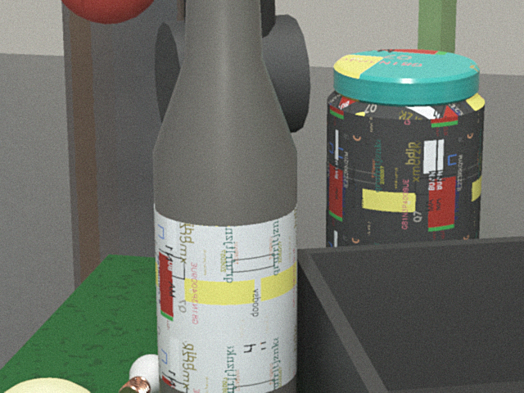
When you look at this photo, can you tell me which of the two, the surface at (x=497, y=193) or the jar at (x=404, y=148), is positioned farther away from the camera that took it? surface at (x=497, y=193)
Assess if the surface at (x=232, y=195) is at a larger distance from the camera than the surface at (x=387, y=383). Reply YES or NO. NO
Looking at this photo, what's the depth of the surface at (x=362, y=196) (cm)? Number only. 78.0
